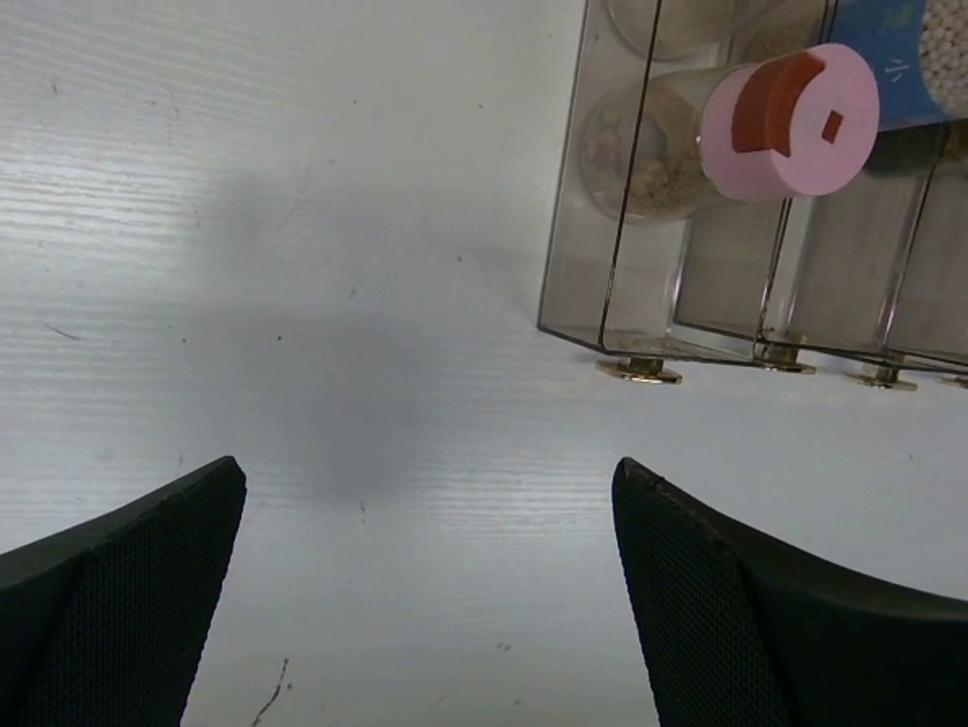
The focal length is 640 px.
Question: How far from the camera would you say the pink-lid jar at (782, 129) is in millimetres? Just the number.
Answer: 202

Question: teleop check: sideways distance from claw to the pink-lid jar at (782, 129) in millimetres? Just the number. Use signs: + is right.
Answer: +112

